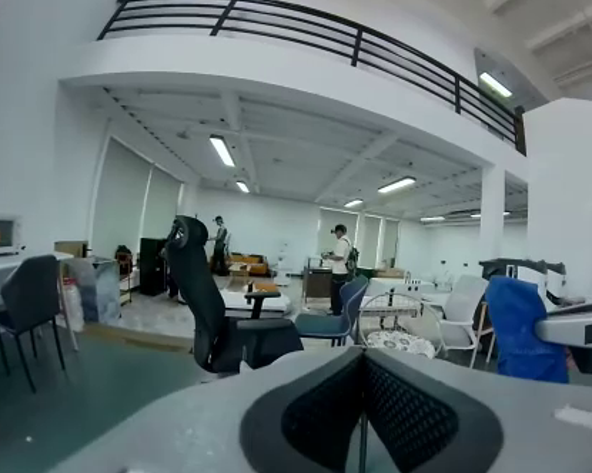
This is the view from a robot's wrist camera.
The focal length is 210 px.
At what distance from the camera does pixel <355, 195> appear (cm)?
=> Close to 523 cm.
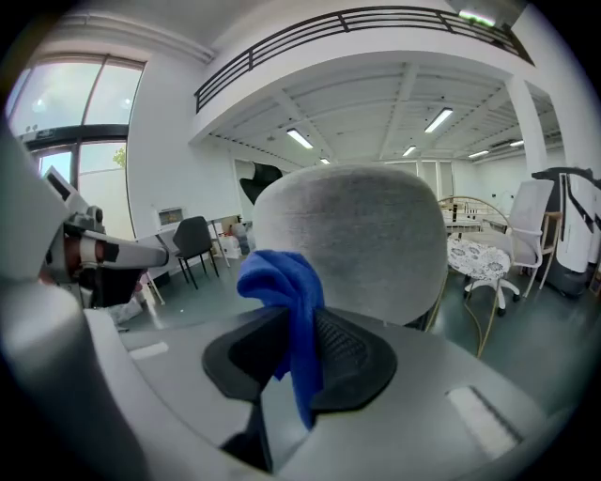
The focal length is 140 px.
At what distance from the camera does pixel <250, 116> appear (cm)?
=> Close to 212 cm.
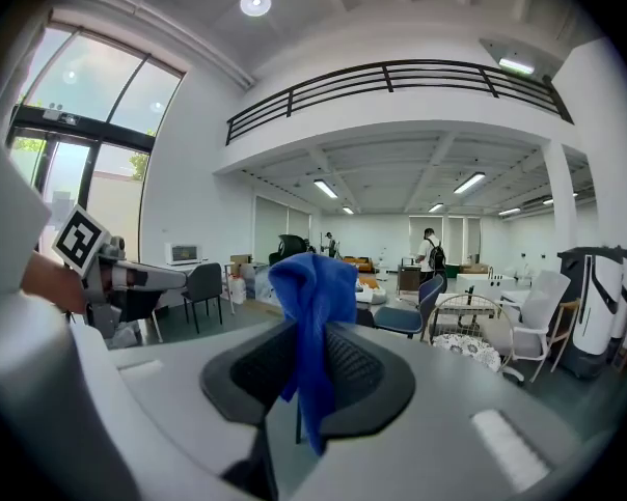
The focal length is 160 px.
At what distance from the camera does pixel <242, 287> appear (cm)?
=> Close to 277 cm.
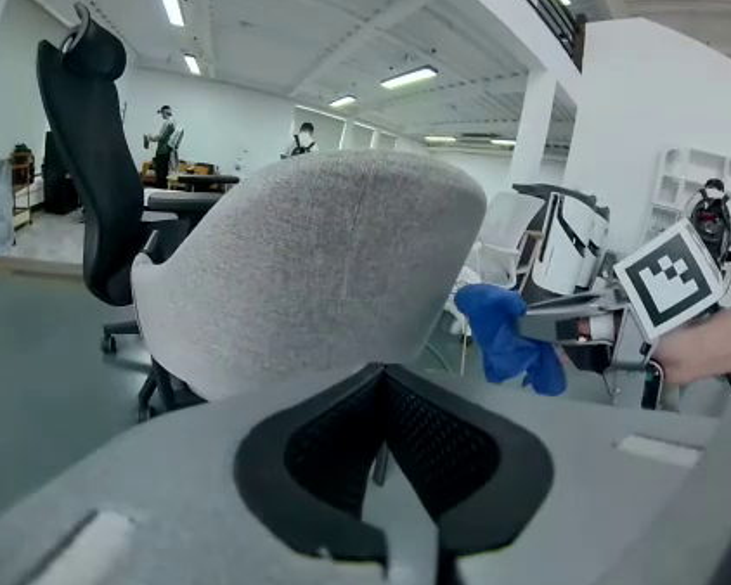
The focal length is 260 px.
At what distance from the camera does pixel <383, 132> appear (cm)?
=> Close to 474 cm.
